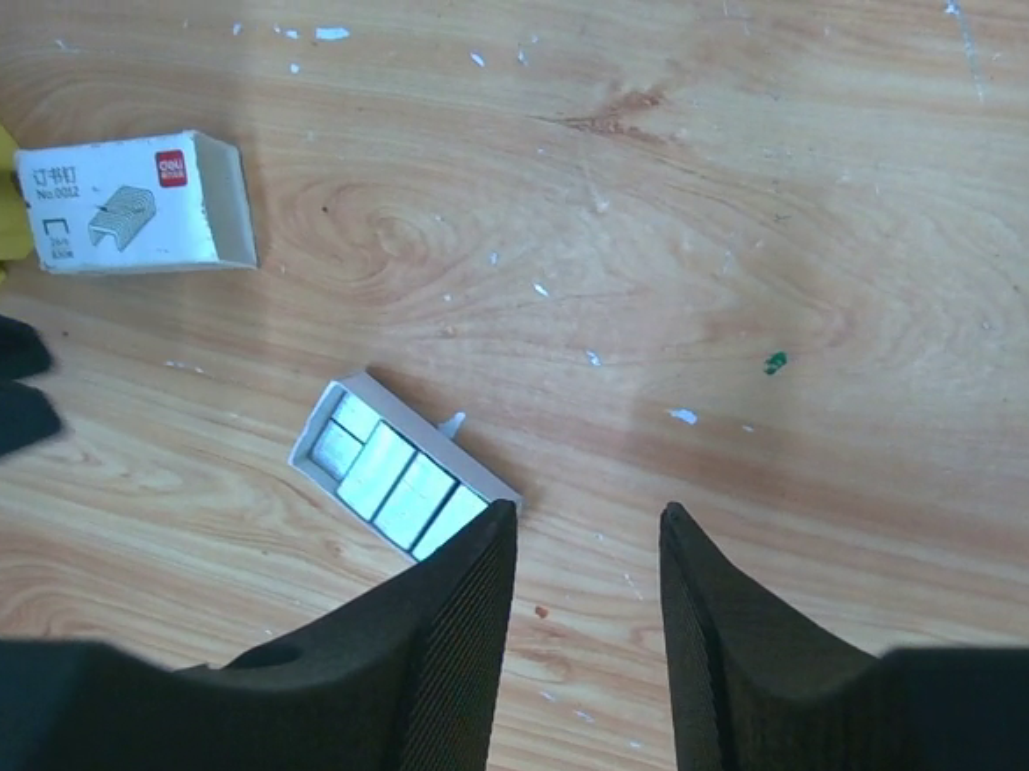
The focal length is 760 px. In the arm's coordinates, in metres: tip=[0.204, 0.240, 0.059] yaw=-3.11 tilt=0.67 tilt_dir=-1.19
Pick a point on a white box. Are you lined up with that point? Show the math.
White box: pixel (139, 209)
Where the gripper would land if it went straight down: (639, 454)
Offset right in the picture ≈ -0.124 m
Offset up in the picture ≈ 0.060 m
Picture right, in the arm's axes = (cos(yaw), sin(yaw)) = (cos(-3.11), sin(-3.11)) = (-1.000, -0.032)
Picture up, in the arm's axes = (-sin(yaw), cos(yaw)) = (0.032, -1.000)
Move = offset right × picture right + offset up × picture up = -0.124 × (-1.000, -0.032) + 0.060 × (0.032, -1.000) = (0.126, -0.056) m
Goal = tip + move = (0.204, 0.240) + (0.126, -0.056) = (0.330, 0.184) m
Length of the move = √(0.126² + (-0.056)²) = 0.138 m
Lined up (within 0.02 m)? 0.138 ≥ 0.02, so no
